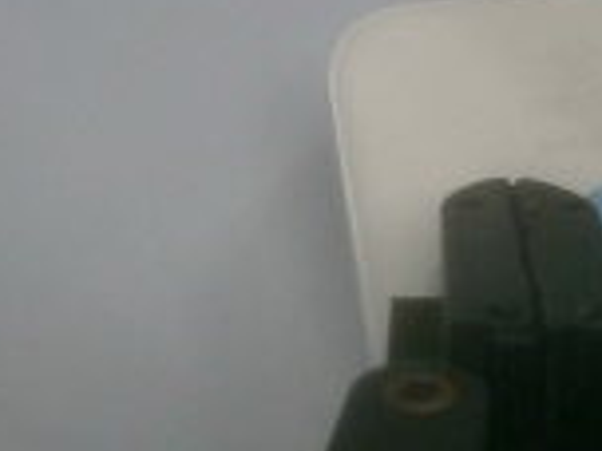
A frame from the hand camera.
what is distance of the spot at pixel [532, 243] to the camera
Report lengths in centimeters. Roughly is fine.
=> 8 cm
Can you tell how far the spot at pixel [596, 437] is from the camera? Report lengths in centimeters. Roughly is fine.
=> 8 cm
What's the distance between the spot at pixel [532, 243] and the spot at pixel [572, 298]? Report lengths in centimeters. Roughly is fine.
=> 1 cm
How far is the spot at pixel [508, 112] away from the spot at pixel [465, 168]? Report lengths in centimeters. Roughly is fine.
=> 1 cm
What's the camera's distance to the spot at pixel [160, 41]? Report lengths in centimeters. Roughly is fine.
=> 16 cm
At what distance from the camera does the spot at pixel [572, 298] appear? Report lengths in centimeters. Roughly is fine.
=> 8 cm
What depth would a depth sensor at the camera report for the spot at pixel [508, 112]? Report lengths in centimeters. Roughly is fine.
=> 12 cm
